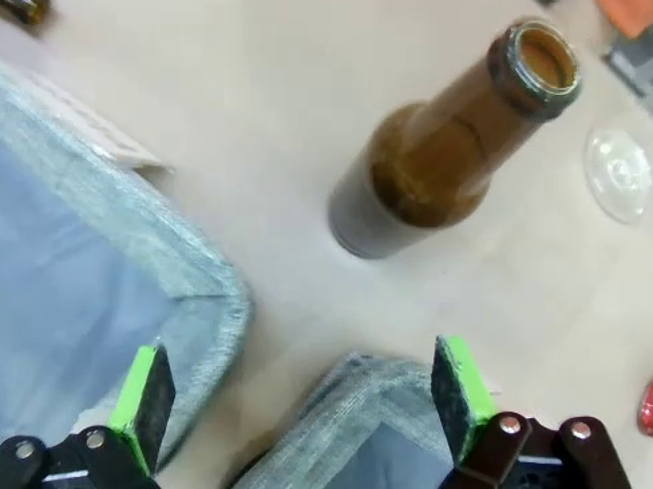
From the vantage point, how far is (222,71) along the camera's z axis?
0.30 meters

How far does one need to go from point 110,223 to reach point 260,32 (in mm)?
163

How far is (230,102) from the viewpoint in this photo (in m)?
0.30

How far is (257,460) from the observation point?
0.27 metres

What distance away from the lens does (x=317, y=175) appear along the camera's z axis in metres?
0.30

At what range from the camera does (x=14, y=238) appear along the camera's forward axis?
0.26 m

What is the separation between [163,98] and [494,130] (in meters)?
0.23

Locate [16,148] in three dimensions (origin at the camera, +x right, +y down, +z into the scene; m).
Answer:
(-0.192, -0.059, 0.254)

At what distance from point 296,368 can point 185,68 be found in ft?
0.67

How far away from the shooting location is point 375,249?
0.867 feet

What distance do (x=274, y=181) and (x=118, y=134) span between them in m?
0.10

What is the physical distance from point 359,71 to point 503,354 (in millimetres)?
214

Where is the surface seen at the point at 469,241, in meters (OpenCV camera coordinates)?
(0.094, -0.002, 0.312)

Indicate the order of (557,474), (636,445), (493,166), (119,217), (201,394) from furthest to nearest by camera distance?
1. (636,445)
2. (119,217)
3. (201,394)
4. (493,166)
5. (557,474)

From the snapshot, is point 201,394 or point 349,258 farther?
point 349,258

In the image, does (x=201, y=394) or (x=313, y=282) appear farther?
(x=313, y=282)

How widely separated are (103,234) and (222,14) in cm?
17.0

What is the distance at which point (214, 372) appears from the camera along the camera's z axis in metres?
0.18

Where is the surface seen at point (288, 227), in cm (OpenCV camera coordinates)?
(-2.3, -1.0, 29.2)

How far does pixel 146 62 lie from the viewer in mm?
290

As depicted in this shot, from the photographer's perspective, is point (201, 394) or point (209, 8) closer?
point (201, 394)

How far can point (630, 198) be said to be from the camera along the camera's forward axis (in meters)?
0.34

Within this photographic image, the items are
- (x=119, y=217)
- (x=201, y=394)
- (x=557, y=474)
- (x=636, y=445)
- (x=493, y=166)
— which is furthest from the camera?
(x=636, y=445)
